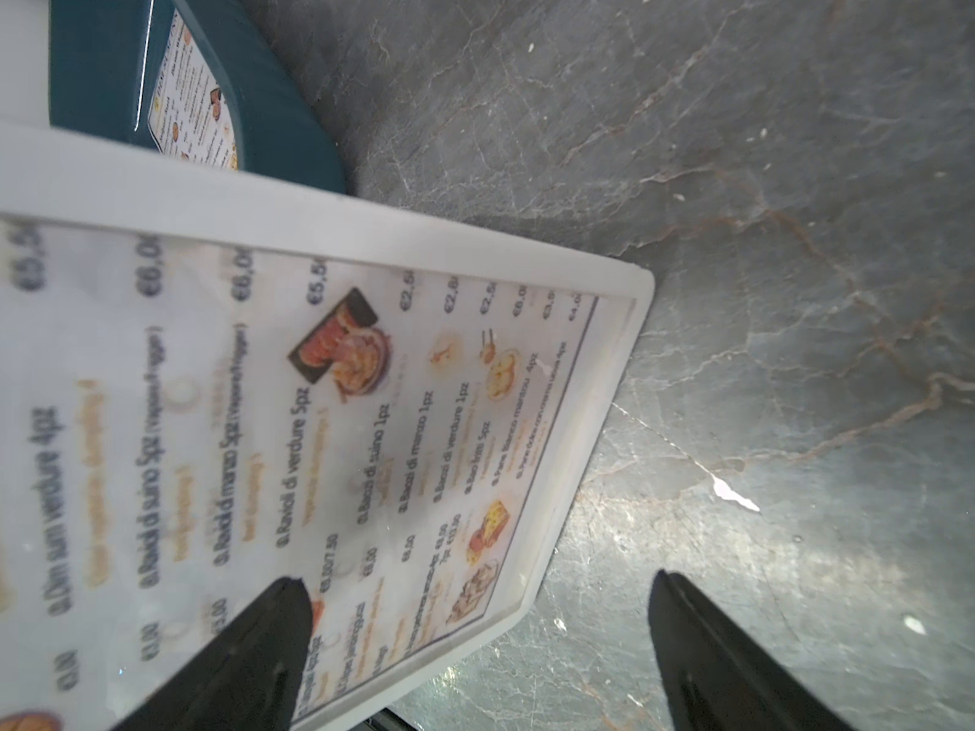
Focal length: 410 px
Input: How far should you strafe to line up with the menu @ x=189, y=419? A rough figure will do. Tell me briefly.
Output: 56 millimeters to the left, more or less.
Input: The menu @ x=189, y=419 - up or down from the gripper's centerline in the wrist image? Tell me briefly.
Output: Up in the wrist-cam view.
Input: What's the z-distance of the menu @ x=189, y=419 from the camera? A rough figure will do. Tell me briefly.
Output: Looks like 80 millimeters.
